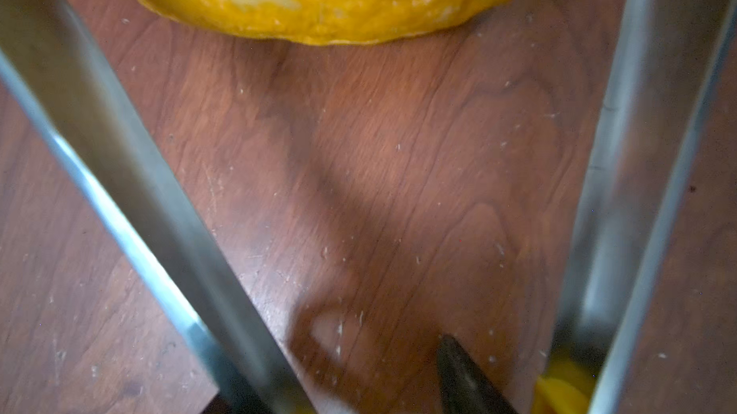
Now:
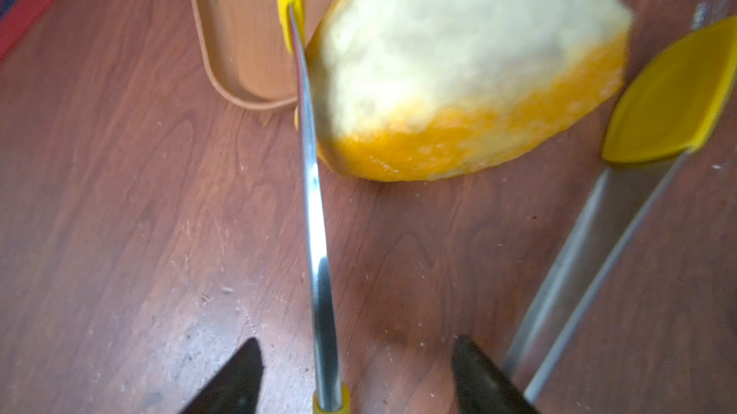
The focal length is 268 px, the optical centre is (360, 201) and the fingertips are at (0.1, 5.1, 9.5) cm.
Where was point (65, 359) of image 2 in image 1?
[24, 331]
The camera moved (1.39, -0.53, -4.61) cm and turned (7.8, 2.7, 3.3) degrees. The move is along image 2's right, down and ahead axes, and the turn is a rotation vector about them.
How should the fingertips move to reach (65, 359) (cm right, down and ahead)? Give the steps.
Same point in image 1: (24, 331)
Lens distortion: small
Corrected for the turn = (24, 331) rotated by (-7.8, -2.7, -3.3) degrees = (-34, 414)
Parallax in x = -34 - 65 = -99 px
Pixels from centre = -34 - 360 = -394 px
Depth = (focal length * move right - pixels from centre * move ahead) / parallax = (268 * 1.39 - (-394) * (-4.61)) / (-99) = (372.52 - 1816.34) / (-99) = -1443.82 / (-99) = 14.6 cm
Right of the camera ~ -16.1 cm
Down from the camera ~ 8.1 cm
Offset = (right, down, depth) - fingertips = (-16.1, 8.1, 14.6) - (0.1, 5.1, 9.5) = (-16.2, 3.0, 5.1) cm
Would closing now pinch that exact spot? no
